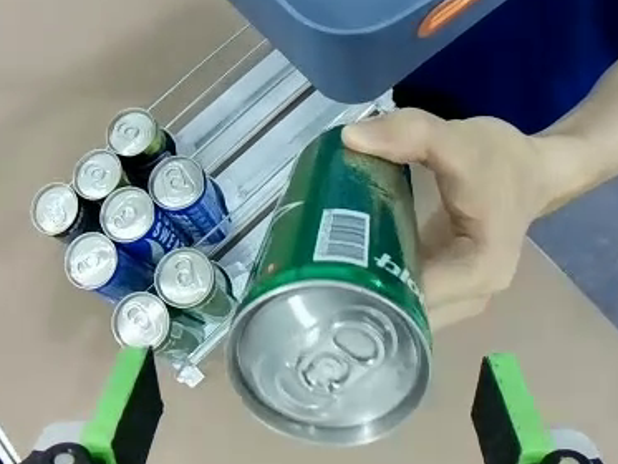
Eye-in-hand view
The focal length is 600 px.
> Depth of the spot at pixel <42, 37> from the viewer?
approximately 74.3 cm
> What's nearer the camera in this picture, the spot at pixel <197, 405> or the spot at pixel <482, 191>?
the spot at pixel <482, 191>
> depth from camera for the spot at pixel <265, 219>
approximately 65.0 cm
> How far is the spot at pixel <197, 405> located from the spot at pixel <265, 219>?
approximately 21.4 cm
